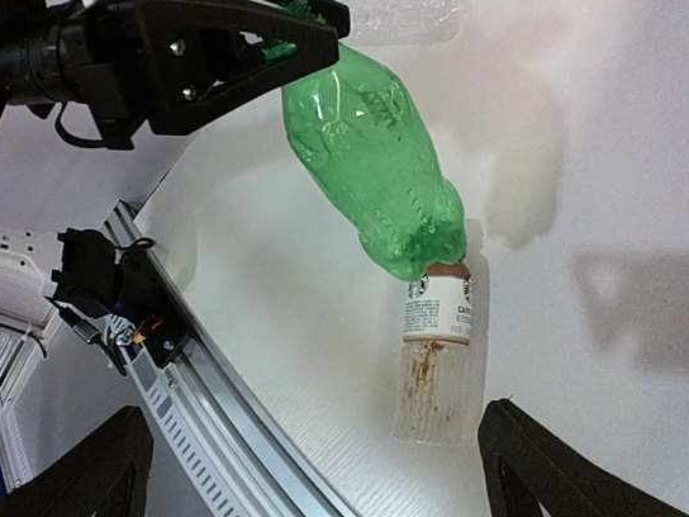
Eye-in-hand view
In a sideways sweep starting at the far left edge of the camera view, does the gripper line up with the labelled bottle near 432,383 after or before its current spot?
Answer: after
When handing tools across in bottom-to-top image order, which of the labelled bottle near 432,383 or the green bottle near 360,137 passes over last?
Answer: the green bottle
